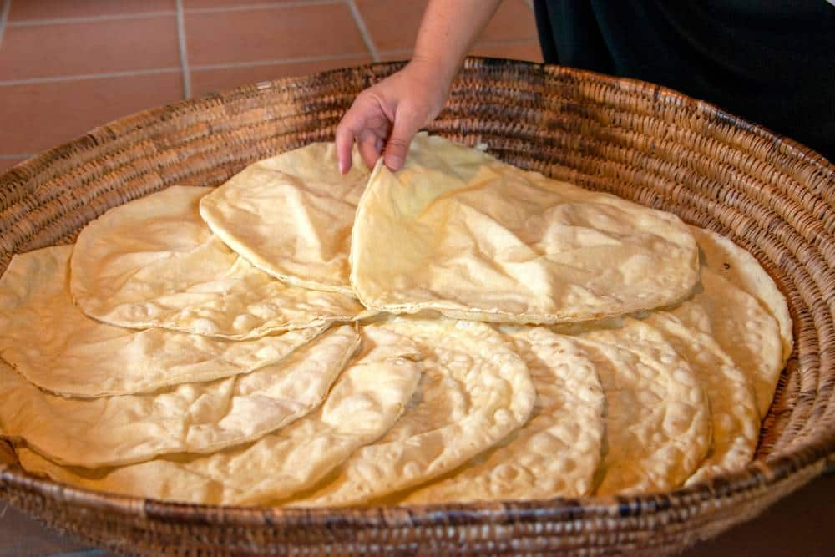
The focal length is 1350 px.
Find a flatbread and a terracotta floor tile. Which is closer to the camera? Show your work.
Flatbread: at (276, 450), depth ≈ 117.3 cm
Terracotta floor tile: at (263, 73), depth ≈ 206.9 cm
Depths: 117.3 < 206.9
Answer: flatbread
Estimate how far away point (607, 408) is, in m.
1.217
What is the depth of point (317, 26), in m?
2.267
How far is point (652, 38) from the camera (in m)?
1.518
